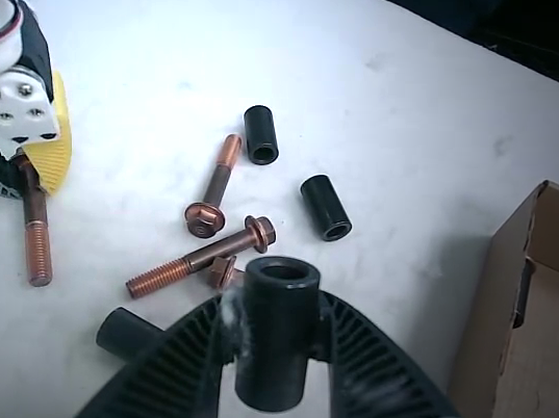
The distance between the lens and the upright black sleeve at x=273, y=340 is 12 cm.
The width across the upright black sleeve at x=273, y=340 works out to 2 cm.
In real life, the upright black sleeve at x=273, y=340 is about 4 cm long.
